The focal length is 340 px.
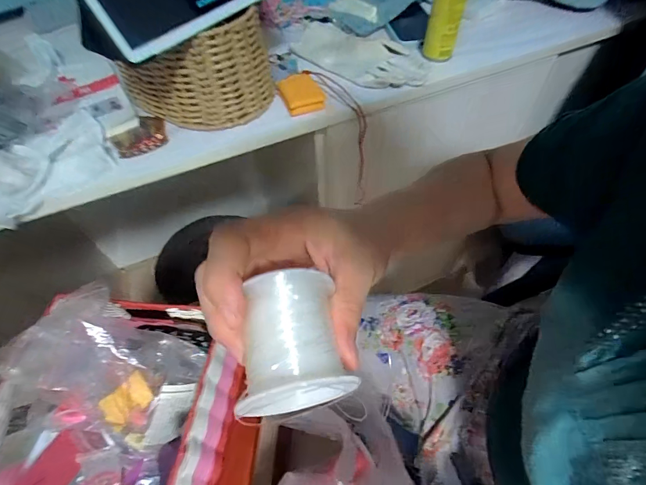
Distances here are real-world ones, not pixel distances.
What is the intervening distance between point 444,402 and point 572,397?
0.733ft

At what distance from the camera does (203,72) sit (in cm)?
36.6

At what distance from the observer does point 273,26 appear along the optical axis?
1.899ft

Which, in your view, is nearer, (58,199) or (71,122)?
(58,199)

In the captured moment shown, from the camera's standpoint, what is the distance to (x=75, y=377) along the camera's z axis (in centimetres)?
45.2

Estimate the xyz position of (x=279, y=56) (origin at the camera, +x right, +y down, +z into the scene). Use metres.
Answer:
(-0.068, -0.290, 0.525)

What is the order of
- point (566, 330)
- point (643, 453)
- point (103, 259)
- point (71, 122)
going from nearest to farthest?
1. point (643, 453)
2. point (566, 330)
3. point (71, 122)
4. point (103, 259)

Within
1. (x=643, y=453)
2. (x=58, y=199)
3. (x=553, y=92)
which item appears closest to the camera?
(x=643, y=453)

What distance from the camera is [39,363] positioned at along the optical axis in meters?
0.437

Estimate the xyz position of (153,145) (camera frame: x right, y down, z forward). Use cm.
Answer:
(-20.7, -11.9, 41.0)

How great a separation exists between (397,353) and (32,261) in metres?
1.222

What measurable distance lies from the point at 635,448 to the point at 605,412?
24 millimetres

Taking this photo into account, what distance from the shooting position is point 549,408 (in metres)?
0.279

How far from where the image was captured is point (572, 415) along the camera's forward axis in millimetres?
265

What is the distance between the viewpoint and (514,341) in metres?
0.463

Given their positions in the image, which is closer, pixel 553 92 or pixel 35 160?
pixel 35 160

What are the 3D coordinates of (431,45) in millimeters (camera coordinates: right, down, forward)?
(157, -285, 488)

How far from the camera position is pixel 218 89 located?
0.385 m

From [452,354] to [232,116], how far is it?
42.8 cm

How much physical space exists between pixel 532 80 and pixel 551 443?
54.5cm

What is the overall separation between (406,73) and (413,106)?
4.6 cm

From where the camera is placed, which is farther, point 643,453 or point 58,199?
point 58,199

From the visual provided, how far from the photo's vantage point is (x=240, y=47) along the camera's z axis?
1.211ft
